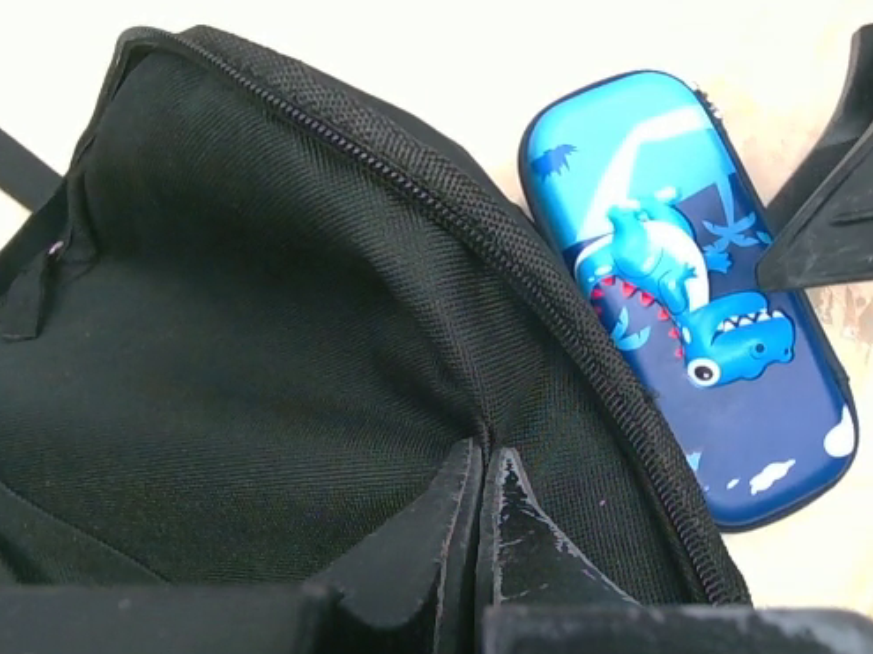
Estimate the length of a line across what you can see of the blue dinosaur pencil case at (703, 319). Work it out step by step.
Actual span ≈ 22.4 cm
Edge pixels: (584, 88), (800, 505)
Apparent span = √((800 − 584)² + (505 − 88)²) = 470 px
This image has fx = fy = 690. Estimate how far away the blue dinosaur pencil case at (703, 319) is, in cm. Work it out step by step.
Distance from the camera = focal length × actual span ÷ apparent span = 690 × 22.4 ÷ 470 = 32.9 cm
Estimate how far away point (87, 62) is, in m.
0.377
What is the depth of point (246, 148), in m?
0.159
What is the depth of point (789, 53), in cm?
43.7
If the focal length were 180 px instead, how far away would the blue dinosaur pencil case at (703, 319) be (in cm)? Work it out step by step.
Distance from the camera = focal length × actual span ÷ apparent span = 180 × 22.4 ÷ 470 = 8.6 cm
